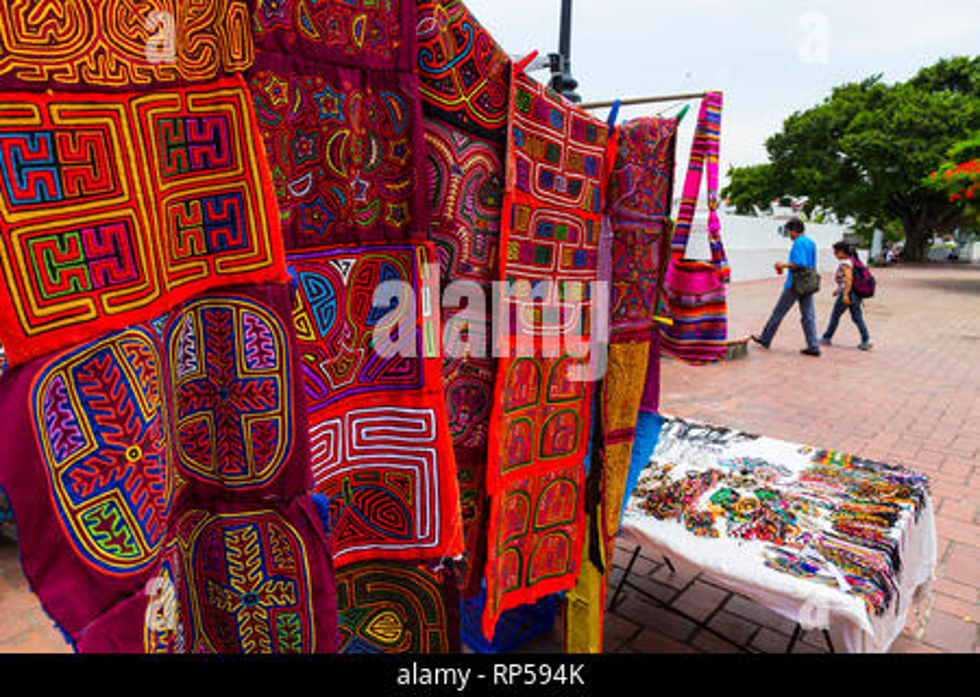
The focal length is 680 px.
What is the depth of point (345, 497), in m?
1.568
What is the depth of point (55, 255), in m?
1.079
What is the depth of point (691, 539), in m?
2.421
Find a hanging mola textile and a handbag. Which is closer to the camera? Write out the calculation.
Hanging mola textile: at (545, 347), depth ≈ 183.7 cm
Handbag: at (697, 275), depth ≈ 218.1 cm
Compare the depths: 183.7 < 218.1
Closer: hanging mola textile
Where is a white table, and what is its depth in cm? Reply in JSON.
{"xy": [750, 554], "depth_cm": 230.5}
